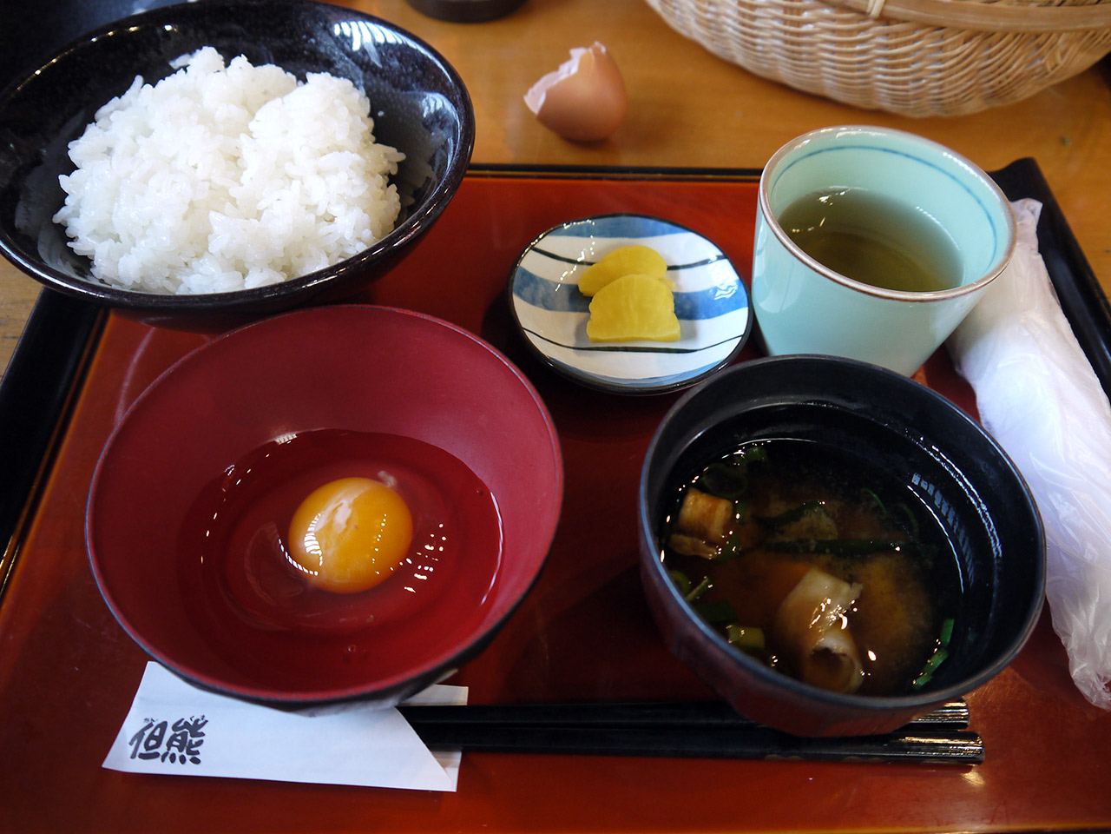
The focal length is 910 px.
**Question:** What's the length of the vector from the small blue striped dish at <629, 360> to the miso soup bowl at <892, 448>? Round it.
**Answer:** roughly 9 cm

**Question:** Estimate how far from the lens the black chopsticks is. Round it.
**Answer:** roughly 23 cm

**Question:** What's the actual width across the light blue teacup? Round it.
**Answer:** roughly 8 cm

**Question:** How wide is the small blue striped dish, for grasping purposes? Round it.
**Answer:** roughly 9 cm

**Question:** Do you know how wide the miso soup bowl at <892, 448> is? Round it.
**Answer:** roughly 11 cm

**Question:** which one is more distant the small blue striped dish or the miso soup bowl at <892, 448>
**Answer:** the small blue striped dish

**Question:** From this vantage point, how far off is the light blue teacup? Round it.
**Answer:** roughly 27 cm

